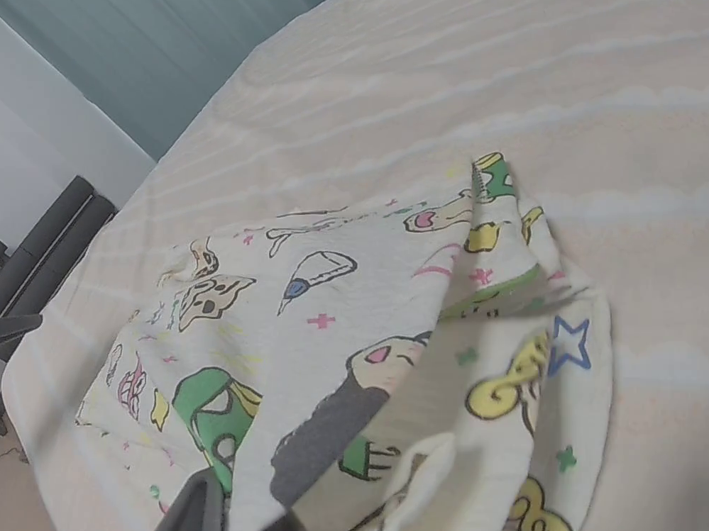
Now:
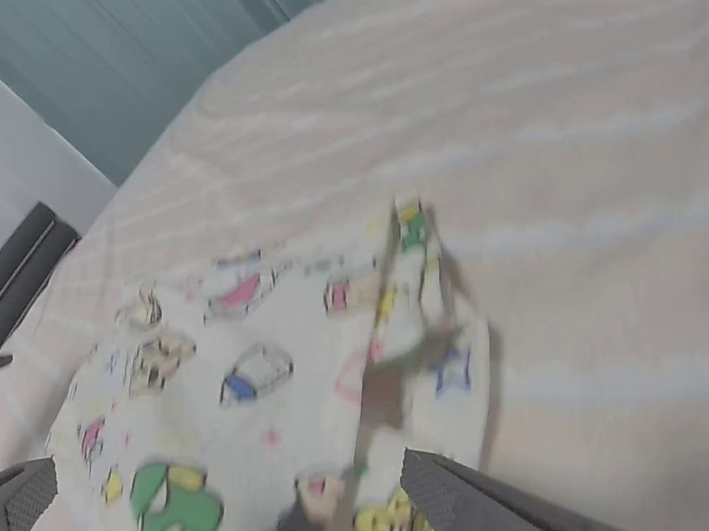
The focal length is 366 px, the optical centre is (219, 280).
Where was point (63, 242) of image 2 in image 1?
[101, 215]
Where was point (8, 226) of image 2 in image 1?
[47, 199]
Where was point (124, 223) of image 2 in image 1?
[166, 193]
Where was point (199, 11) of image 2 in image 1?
out of view
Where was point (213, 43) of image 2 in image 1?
[258, 17]
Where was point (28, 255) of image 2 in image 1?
[66, 228]
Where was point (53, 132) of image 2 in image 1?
[93, 107]
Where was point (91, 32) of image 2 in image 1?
[132, 5]
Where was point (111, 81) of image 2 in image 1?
[153, 55]
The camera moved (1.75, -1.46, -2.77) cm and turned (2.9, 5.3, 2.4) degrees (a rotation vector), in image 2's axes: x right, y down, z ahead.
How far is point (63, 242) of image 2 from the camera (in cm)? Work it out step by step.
In image 1: (101, 215)
Lens distortion: too large to triangulate
Depth by eye ~ 221.4 cm
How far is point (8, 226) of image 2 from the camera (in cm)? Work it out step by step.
In image 1: (47, 199)
Lens distortion: too large to triangulate
Depth by eye ~ 211.4 cm
